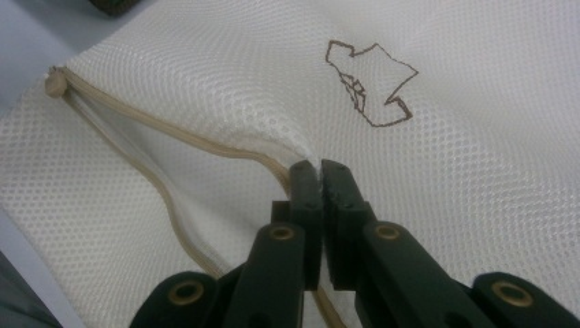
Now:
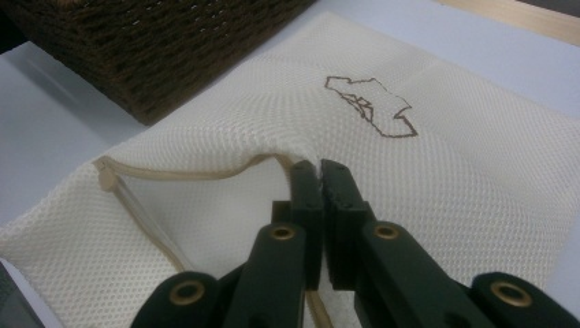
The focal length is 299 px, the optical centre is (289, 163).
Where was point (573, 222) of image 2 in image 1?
out of view
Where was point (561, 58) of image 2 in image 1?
out of view
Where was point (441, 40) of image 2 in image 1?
out of view
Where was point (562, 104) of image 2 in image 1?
out of view
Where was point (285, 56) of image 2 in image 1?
out of view
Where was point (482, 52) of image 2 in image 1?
out of view
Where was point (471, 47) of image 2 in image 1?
out of view
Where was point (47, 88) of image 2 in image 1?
out of view
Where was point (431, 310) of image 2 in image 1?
on the gripper
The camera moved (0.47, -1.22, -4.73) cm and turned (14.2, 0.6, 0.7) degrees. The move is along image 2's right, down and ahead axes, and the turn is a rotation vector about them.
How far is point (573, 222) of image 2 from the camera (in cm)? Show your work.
In image 1: out of view, so can't triangulate
Estimated depth ≈ 21.8 cm
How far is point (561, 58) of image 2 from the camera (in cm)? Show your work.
In image 1: out of view, so can't triangulate
Estimated depth ≈ 31.1 cm
